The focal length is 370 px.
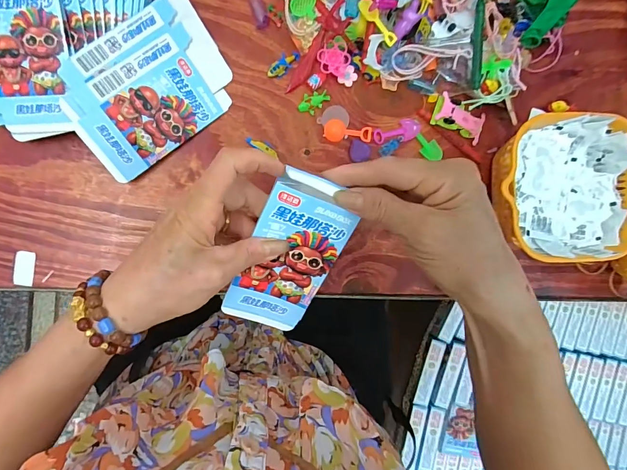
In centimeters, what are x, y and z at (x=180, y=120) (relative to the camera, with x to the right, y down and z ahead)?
(-12.6, -10.8, 33.4)

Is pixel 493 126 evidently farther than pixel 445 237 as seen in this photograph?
Yes

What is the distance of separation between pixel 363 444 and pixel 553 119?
336 millimetres

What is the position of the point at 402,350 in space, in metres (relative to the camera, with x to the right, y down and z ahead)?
(0.120, 0.159, 0.526)

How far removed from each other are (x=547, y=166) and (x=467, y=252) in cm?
23.4

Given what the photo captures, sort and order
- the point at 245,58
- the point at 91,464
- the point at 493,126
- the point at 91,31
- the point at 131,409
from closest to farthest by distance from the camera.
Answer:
the point at 91,464
the point at 131,409
the point at 91,31
the point at 245,58
the point at 493,126

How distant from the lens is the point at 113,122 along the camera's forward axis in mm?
307

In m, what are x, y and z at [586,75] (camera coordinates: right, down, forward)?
(0.298, -0.176, 0.442)

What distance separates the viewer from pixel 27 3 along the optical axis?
269 millimetres

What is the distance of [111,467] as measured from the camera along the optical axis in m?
0.17

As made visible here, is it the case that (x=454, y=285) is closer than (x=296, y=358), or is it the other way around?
(x=454, y=285)

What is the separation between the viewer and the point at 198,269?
0.22m

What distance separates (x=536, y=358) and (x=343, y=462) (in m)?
0.13

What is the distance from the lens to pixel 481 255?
8.56 inches

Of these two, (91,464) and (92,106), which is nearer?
(91,464)

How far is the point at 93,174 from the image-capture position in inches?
13.00

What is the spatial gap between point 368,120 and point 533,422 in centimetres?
28.6

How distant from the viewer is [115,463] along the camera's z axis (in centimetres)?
17.8

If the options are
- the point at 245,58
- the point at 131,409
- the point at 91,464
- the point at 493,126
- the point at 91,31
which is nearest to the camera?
the point at 91,464

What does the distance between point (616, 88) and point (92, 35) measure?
54.9cm

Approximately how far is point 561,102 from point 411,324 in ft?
1.02

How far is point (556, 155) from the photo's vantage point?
15.48 inches

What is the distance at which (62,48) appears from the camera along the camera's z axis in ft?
0.93
